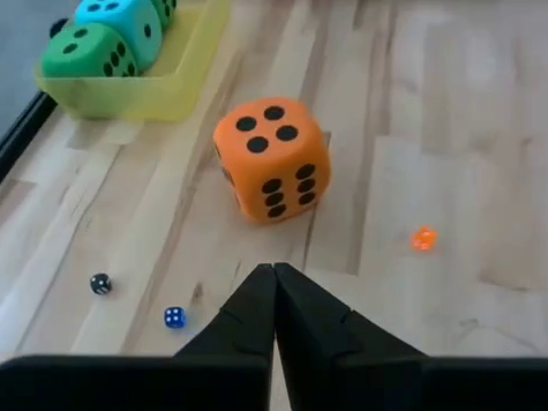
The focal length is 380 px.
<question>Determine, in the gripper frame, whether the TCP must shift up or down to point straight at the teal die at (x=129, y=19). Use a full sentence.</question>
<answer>For pointing at the teal die at (x=129, y=19), the required vertical shift in the gripper's own frame is up.</answer>
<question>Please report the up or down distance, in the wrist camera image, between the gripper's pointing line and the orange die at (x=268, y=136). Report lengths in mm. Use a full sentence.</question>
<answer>In the end effector frame, the vertical misalignment between the approach axis and the orange die at (x=268, y=136) is 10 mm up.</answer>
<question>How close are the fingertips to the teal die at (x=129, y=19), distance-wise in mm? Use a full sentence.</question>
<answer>The gap between the jaw tips and the teal die at (x=129, y=19) is about 431 mm.</answer>
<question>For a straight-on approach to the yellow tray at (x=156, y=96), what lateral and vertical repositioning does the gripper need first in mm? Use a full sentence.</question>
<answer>Relative to where the gripper currently aims, the yellow tray lies 103 mm to the left and 34 mm up.</answer>
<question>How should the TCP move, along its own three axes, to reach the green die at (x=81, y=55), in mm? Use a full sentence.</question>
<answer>Using the gripper's own axes, the move from the fingertips to the green die at (x=81, y=55) is 182 mm to the left, 76 mm up and 335 mm forward.</answer>
